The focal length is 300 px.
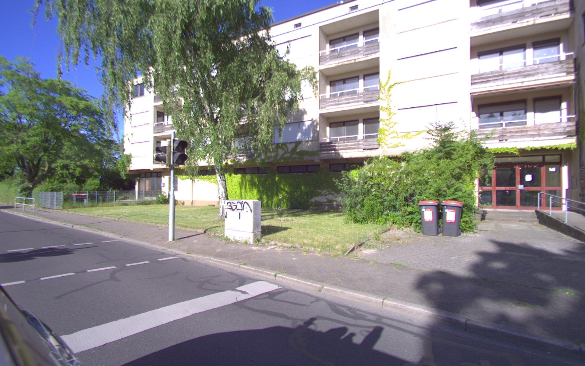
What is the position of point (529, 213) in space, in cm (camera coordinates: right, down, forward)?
(1084, 138, 1366)

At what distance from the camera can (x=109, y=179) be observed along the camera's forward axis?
60.8 m

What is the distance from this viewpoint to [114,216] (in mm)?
16870

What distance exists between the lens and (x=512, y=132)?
14.5 m

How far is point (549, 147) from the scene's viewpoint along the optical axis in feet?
45.0

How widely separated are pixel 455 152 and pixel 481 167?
2.16 meters

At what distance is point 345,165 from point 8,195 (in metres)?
35.2

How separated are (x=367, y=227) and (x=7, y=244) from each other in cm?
1109

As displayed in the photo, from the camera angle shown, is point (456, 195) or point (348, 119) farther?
point (348, 119)

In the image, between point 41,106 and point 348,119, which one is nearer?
point 348,119

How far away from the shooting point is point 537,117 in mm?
15069

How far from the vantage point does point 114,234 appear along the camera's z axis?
10.9m

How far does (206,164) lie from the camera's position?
10599 mm

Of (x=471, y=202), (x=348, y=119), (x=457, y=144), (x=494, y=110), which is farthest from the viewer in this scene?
(x=348, y=119)

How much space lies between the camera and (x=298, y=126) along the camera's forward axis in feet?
66.8

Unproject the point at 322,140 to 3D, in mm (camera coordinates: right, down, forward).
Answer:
(2236, -2630, 19873)

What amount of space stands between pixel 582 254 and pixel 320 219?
29.5ft

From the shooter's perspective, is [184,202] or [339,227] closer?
[339,227]

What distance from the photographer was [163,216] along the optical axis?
15.9m

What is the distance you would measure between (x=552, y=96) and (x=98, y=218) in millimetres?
23968

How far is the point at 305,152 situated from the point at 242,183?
21.8 ft

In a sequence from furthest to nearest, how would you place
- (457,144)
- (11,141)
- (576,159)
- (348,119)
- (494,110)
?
(11,141)
(348,119)
(494,110)
(576,159)
(457,144)

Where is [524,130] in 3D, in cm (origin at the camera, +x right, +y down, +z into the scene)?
(1106, -234, 1424)
